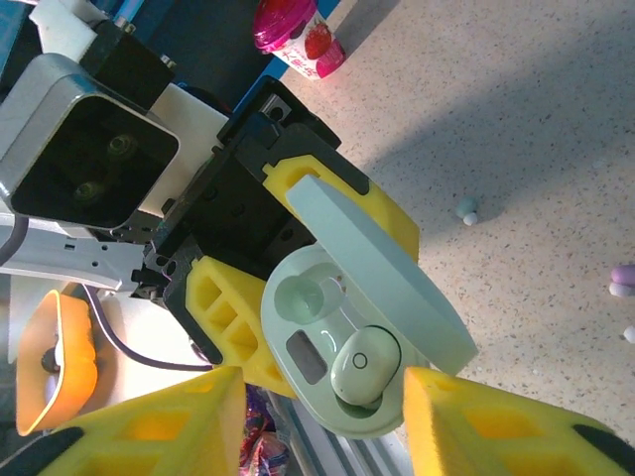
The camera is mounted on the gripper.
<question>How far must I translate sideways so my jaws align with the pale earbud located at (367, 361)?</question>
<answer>About 1.1 centimetres to the right.</answer>
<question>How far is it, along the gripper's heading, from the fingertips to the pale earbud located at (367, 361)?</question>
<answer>Looks like 1.0 centimetres.</answer>
